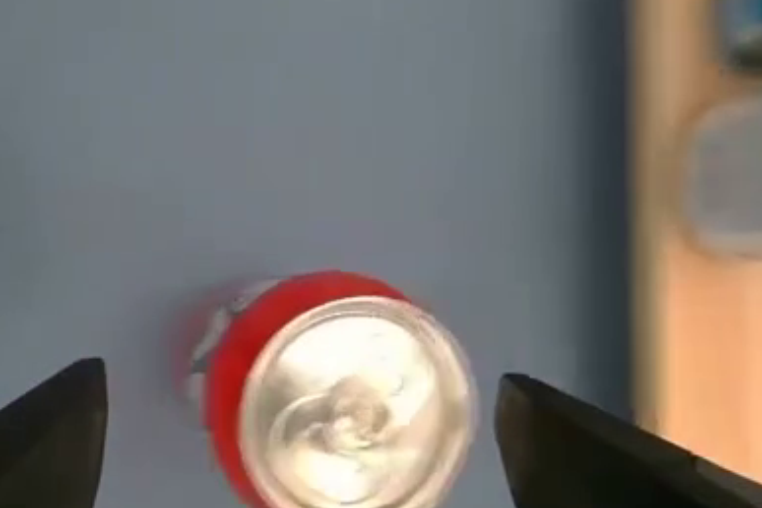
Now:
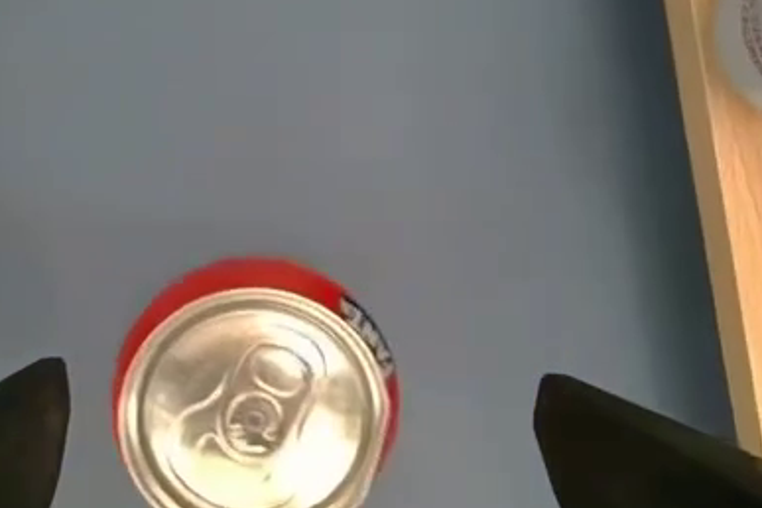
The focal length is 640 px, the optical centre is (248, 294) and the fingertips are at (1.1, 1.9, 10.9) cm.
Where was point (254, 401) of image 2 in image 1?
[357, 400]
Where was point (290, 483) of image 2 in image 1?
[378, 478]
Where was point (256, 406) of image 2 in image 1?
[358, 405]
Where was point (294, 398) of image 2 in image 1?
[390, 403]
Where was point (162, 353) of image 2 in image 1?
[287, 344]
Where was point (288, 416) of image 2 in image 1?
[383, 418]
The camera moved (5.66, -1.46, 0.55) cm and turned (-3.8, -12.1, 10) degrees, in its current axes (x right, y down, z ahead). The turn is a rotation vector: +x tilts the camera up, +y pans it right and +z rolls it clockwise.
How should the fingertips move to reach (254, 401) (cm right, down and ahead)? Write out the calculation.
Match in image 1: (357, 400)
Lens distortion: small
Without the rotation = (357, 400) rotated by (3.8, 12.1, -10) degrees = (516, 328)
Shift in x = 516 − 254 = 262 px
Pixels from centre = 516 − 248 = 268 px
Depth = (focal length × move right − pixels from centre × move ahead) ÷ shift = (640 × 5.66 − 268 × 0.55) ÷ 262 = (3622.4 − 147.4) ÷ 262 = 3475 ÷ 262 = 13.3 cm
Right of the camera = (x − centre x) × depth ÷ focal length = (254 − 248) × 13.3 ÷ 640 = 0.1 cm
Down from the camera = (y − centre y) × depth ÷ focal length = (401 − 294) × 13.3 ÷ 640 = 2.2 cm
From the fingertips = (right, down, depth) − fingertips = (0.1, 2.2, 13.3) − (1.1, 1.9, 10.9) = (-1.0, 0.3, 2.4) cm
Would the fingertips close on that exact spot? no
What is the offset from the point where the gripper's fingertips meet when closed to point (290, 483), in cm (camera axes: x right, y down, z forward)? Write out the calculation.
Match in image 1: (378, 478)
Lens distortion: small
Without the rotation = (378, 478) rotated by (3.8, 12.1, -10) degrees = (552, 406)
Shift in x = 552 − 290 = 262 px
Pixels from centre = 552 − 248 = 304 px
Depth = (focal length × move right − pixels from centre × move ahead) ÷ shift = (640 × 5.66 − 304 × 0.55) ÷ 262 = (3622.4 − 167.2) ÷ 262 = 3455.2 ÷ 262 = 13.2 cm
Right of the camera = (x − centre x) × depth ÷ focal length = (290 − 248) × 13.2 ÷ 640 = 0.9 cm
Down from the camera = (y − centre y) × depth ÷ focal length = (483 − 294) × 13.2 ÷ 640 = 3.9 cm
From the fingertips = (right, down, depth) − fingertips = (0.9, 3.9, 13.2) − (1.1, 1.9, 10.9) = (-0.2, 2.0, 2.3) cm
Would the fingertips close on that exact spot? no
